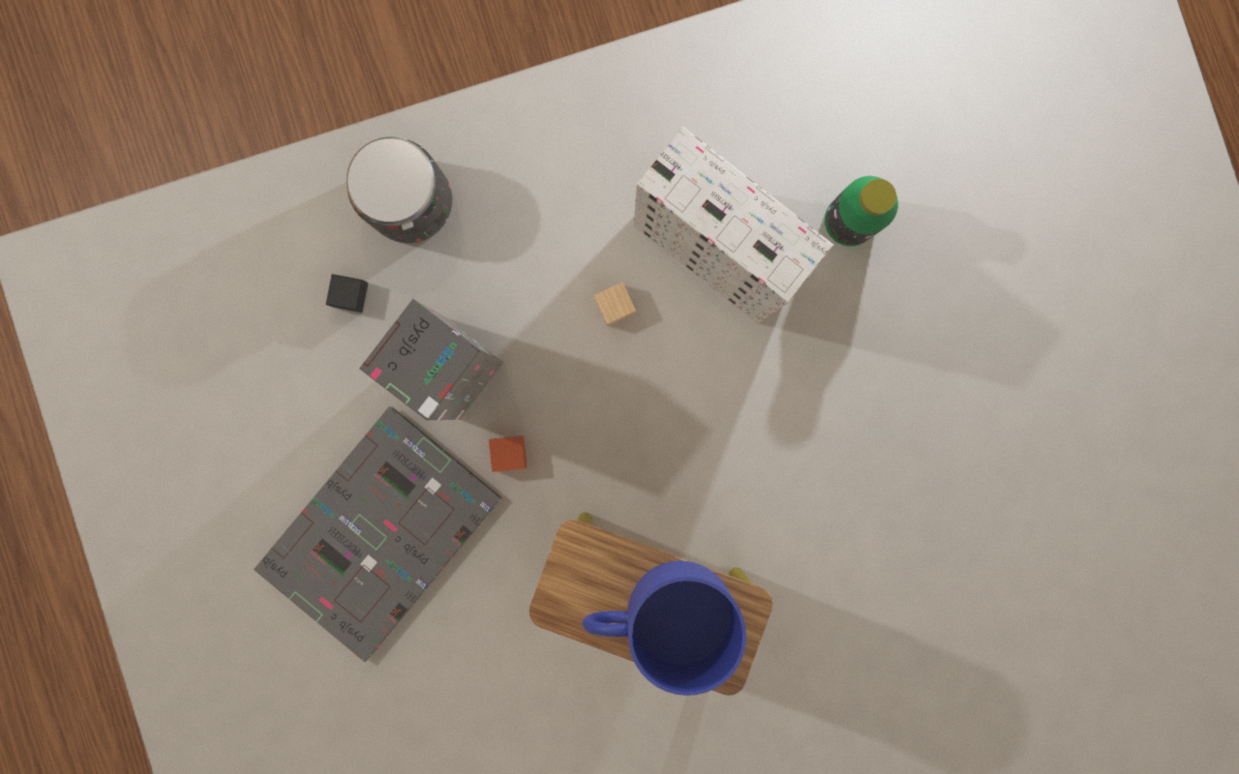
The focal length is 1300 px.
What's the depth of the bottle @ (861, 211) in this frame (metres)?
1.14 m
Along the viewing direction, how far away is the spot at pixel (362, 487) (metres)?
1.24 m
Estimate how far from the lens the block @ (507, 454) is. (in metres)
1.23 m
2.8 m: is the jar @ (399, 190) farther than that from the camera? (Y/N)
N
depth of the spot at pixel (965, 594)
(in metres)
1.25 m
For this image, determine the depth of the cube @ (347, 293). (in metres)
1.23 m
